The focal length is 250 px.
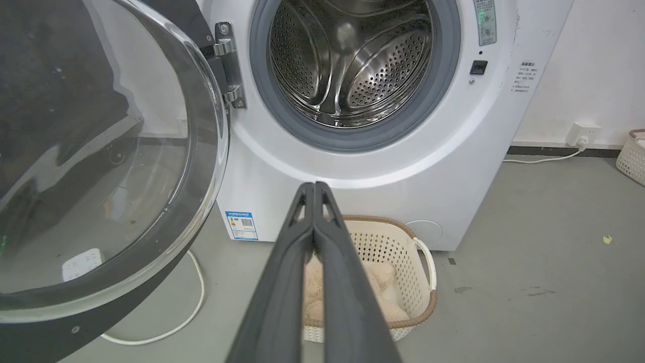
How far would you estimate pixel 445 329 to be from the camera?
51.8 centimetres

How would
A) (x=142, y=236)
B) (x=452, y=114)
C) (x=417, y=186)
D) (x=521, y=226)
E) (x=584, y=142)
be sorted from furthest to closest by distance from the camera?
(x=584, y=142) > (x=521, y=226) > (x=417, y=186) > (x=452, y=114) > (x=142, y=236)

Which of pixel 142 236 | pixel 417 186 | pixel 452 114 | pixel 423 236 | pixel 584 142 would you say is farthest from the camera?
pixel 584 142

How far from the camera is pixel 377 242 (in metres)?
0.59

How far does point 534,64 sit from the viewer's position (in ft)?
1.18

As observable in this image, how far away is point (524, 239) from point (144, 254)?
904 mm

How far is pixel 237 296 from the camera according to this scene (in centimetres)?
57.9

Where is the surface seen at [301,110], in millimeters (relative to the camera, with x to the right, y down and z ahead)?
(-41, -128, 494)

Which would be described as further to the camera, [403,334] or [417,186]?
[417,186]

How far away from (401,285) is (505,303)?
0.25m

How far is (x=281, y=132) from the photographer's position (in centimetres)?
48.9

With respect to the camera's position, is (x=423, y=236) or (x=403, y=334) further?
(x=423, y=236)

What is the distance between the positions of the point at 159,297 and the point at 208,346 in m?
0.18

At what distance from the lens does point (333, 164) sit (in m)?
0.52

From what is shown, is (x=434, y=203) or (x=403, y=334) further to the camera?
(x=434, y=203)

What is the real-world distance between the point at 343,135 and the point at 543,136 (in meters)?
1.00

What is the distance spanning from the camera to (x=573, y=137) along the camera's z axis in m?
0.98

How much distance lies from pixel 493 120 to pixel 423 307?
34.8 cm

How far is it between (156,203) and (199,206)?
64 mm

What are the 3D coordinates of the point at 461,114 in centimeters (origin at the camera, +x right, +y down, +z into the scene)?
(24.9, -10.7, 43.4)

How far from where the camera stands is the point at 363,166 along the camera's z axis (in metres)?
0.52

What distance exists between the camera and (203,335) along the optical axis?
1.686ft

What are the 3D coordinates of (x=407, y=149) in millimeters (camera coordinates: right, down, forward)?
(169, -48, 486)
